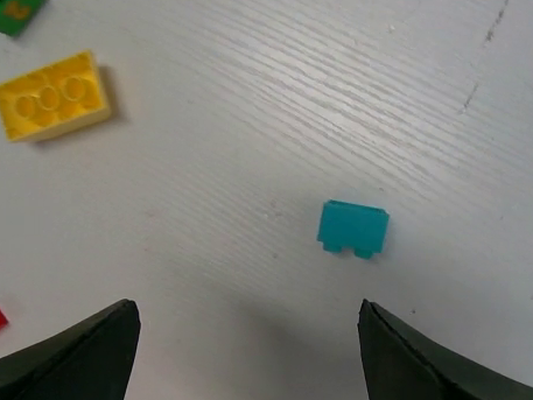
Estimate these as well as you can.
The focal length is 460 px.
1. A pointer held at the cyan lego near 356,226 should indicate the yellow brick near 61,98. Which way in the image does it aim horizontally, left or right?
Left.
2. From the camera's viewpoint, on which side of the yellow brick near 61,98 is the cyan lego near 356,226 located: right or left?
Right.
